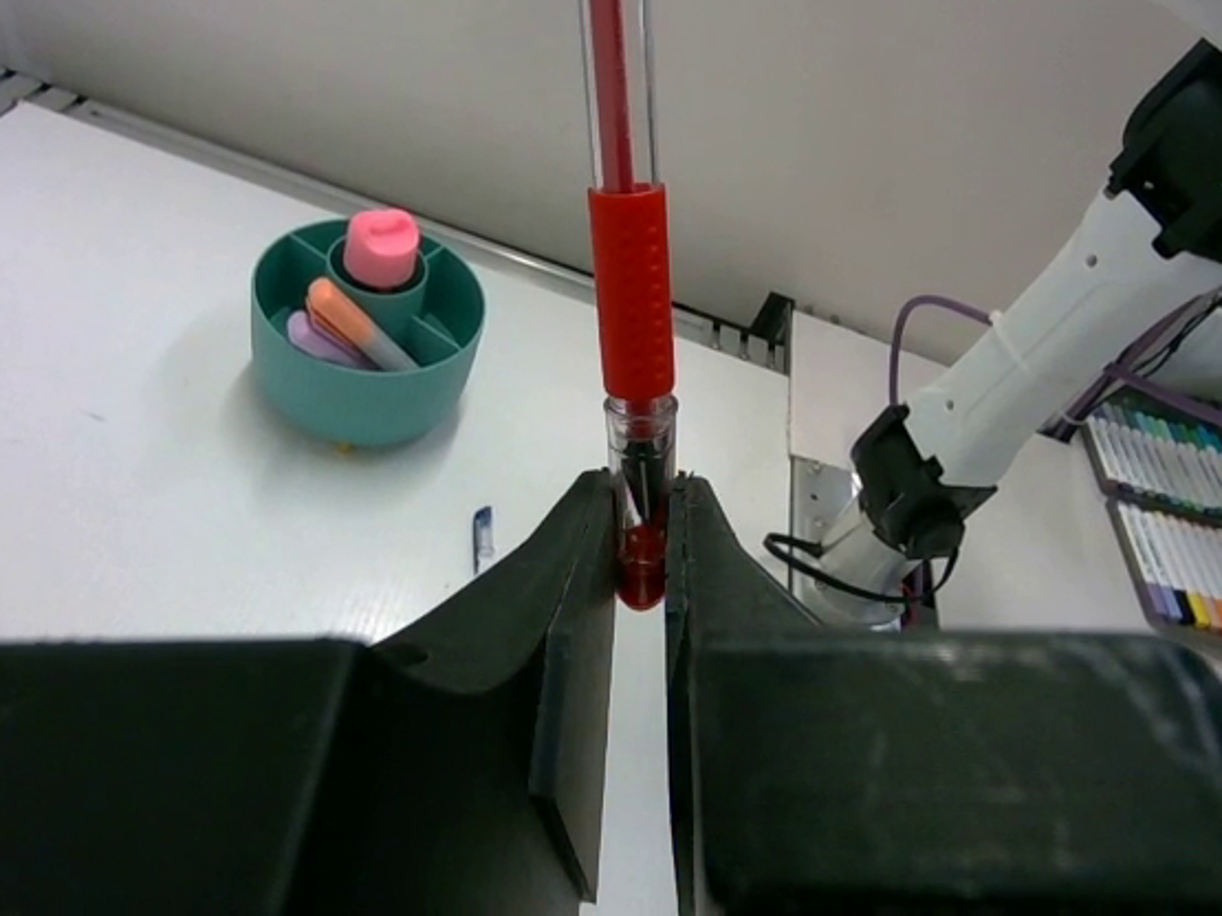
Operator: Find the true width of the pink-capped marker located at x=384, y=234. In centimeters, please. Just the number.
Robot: 4.3
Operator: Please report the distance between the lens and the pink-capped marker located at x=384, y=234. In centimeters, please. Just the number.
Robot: 52.3
